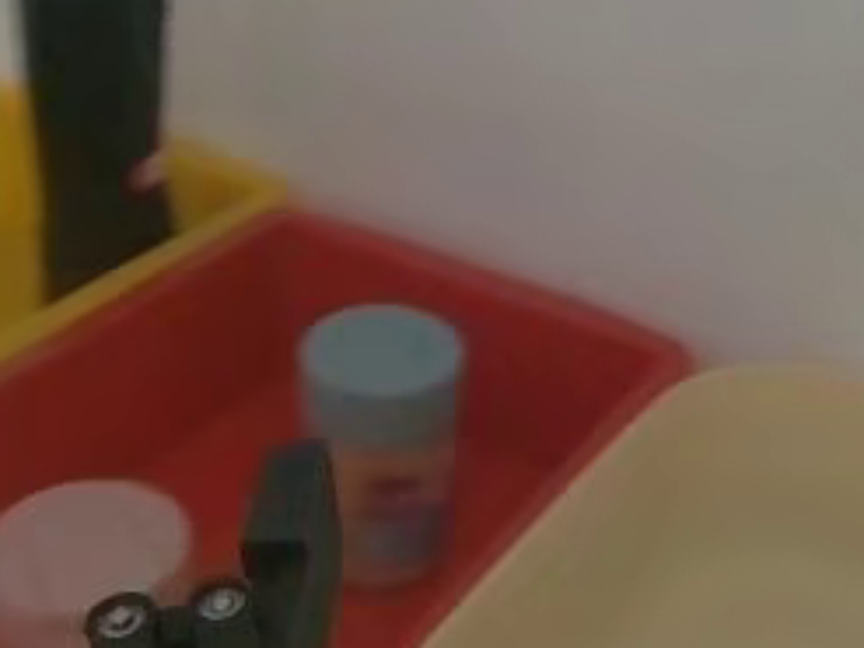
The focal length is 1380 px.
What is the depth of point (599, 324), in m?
0.475
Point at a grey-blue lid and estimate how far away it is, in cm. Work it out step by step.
Position in the image: (383, 369)
Edges: (302, 376), (459, 376)
Apparent size = 459 - 302 = 157 px
Actual size: about 4.7 cm
Distance from the camera = focal length * actual size / apparent size = 1380 * 4.7 / 157 = 41.3 cm
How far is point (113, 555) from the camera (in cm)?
33.5
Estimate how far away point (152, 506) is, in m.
0.351
